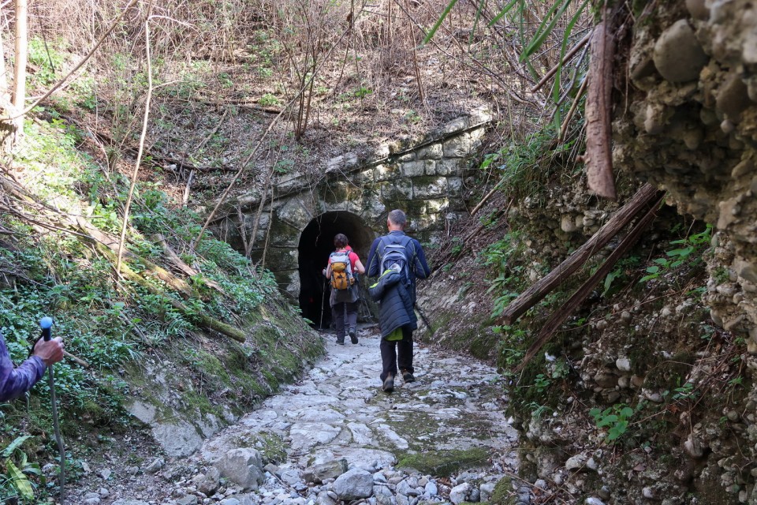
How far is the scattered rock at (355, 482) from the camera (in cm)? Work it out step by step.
Opposite edges: (332, 484), (373, 484)
Real span: about 23.7 cm
Span in the image = 373 - 332 = 41 px
Focal length: about 540 px
Depth = focal length * real span / span in the image = 540 * 23.7 / 41 = 312.1 cm
